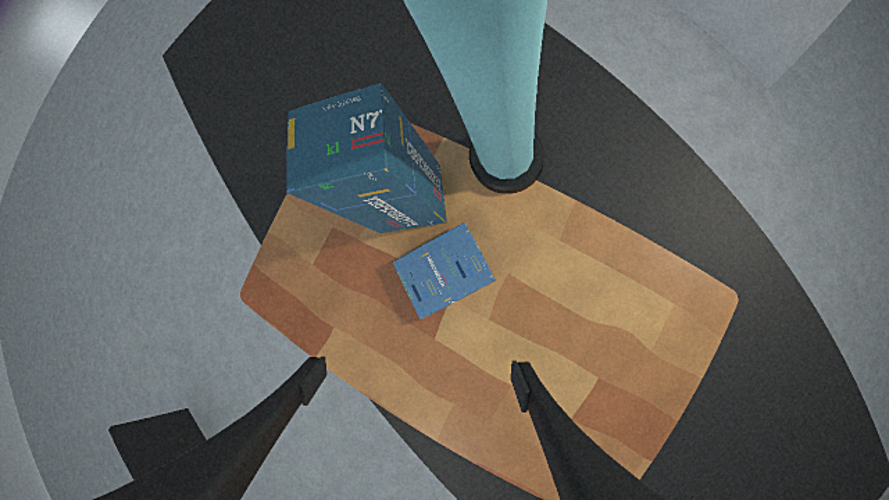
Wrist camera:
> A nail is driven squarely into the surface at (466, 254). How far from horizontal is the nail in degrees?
90
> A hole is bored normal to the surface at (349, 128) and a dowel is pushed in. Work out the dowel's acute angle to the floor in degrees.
90
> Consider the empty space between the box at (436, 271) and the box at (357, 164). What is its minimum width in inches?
0.6
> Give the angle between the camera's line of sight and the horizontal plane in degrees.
76
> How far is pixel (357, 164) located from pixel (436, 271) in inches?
7.7
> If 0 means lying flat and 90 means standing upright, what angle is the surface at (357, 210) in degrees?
90
